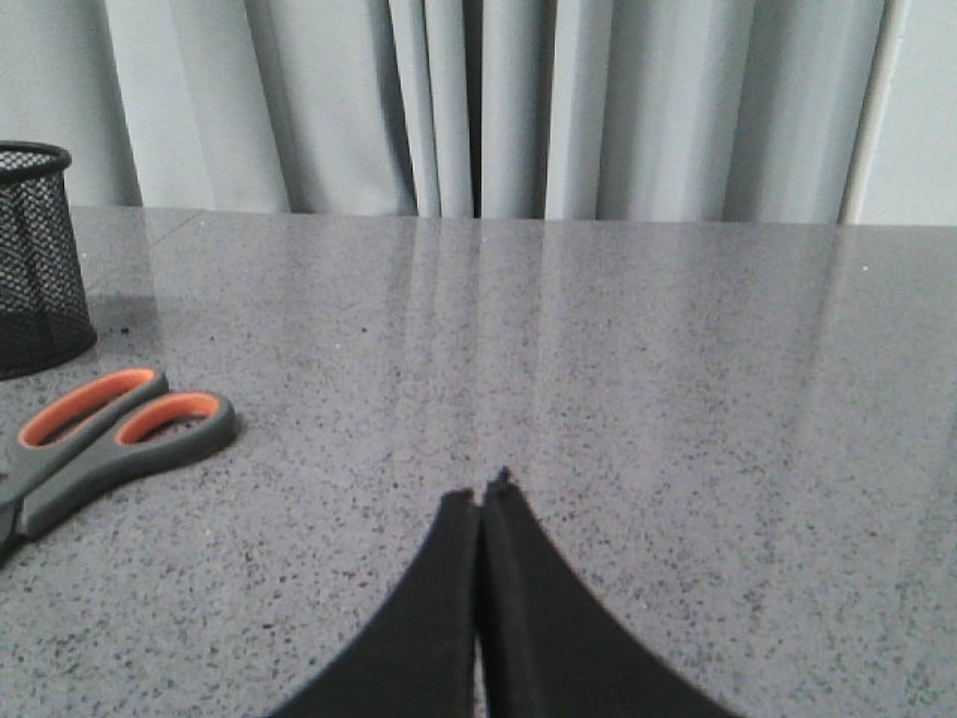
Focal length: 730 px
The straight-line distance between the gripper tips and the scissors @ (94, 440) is 23 centimeters.
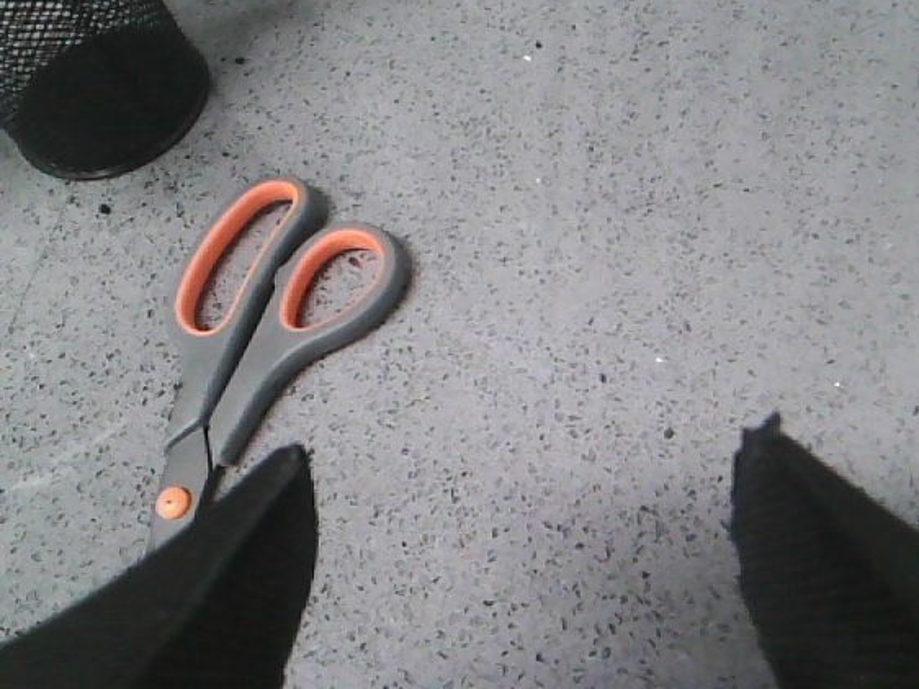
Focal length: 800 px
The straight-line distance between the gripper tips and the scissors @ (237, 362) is 18 centimeters.
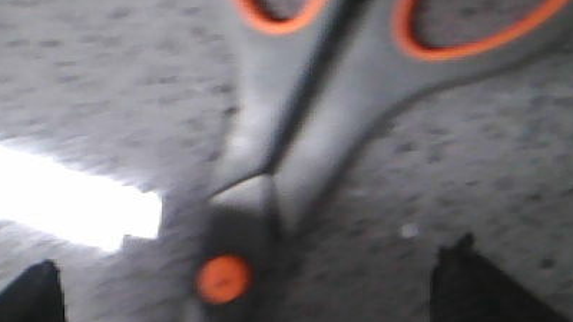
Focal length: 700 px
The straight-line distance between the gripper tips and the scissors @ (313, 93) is 5 centimeters.
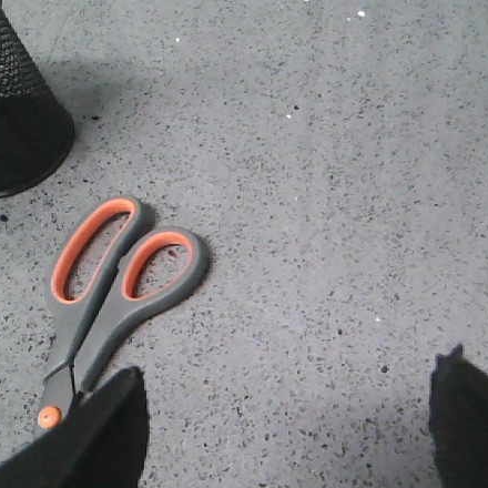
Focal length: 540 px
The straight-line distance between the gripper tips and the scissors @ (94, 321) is 18 centimeters.
